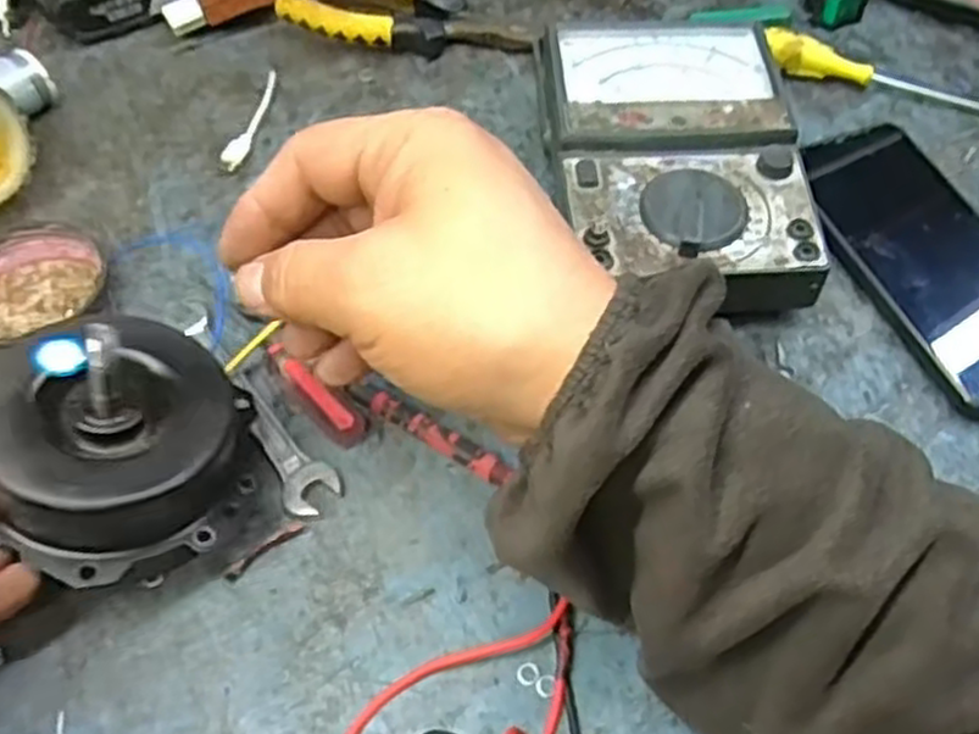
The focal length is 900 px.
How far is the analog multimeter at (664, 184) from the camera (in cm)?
42.7
